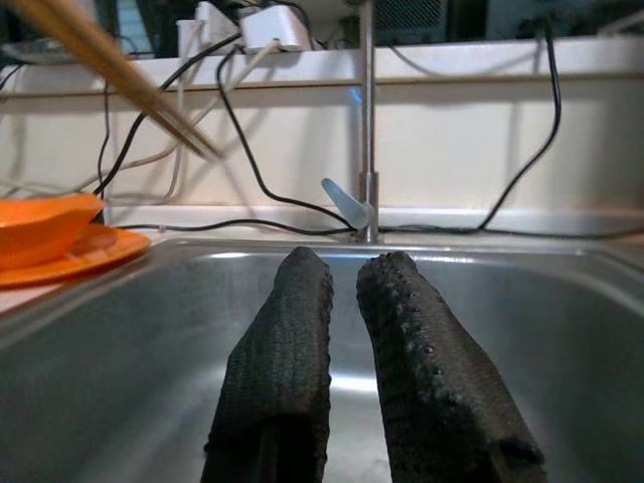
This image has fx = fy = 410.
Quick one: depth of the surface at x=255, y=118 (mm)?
548 millimeters

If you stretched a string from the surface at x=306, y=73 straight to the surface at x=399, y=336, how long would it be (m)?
0.481 meters

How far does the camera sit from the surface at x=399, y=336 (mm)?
72 millimeters

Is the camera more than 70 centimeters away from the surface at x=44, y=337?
No

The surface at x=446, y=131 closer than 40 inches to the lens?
Yes

